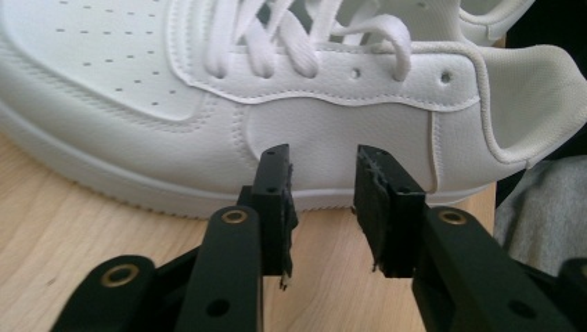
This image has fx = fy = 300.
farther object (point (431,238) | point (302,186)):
Point (302,186)
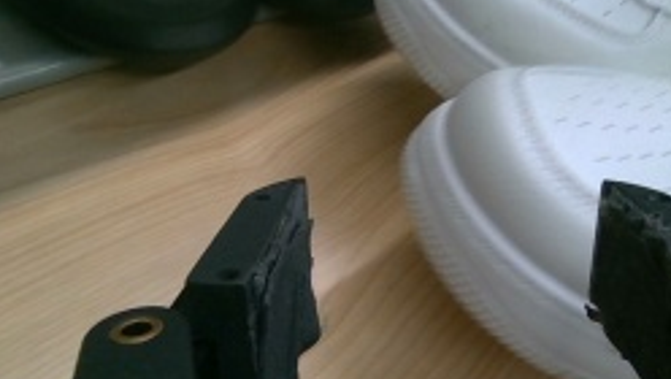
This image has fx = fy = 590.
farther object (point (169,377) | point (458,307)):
Point (458,307)
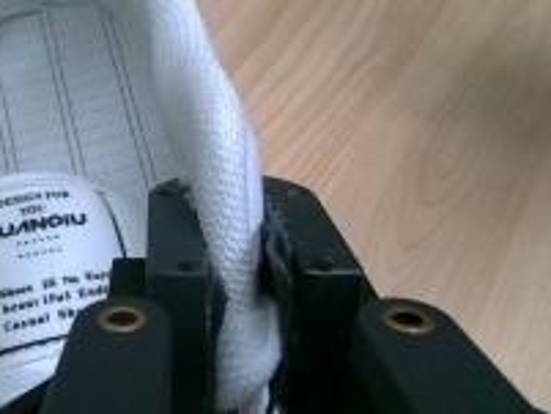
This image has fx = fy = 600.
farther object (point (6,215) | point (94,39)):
Point (94,39)
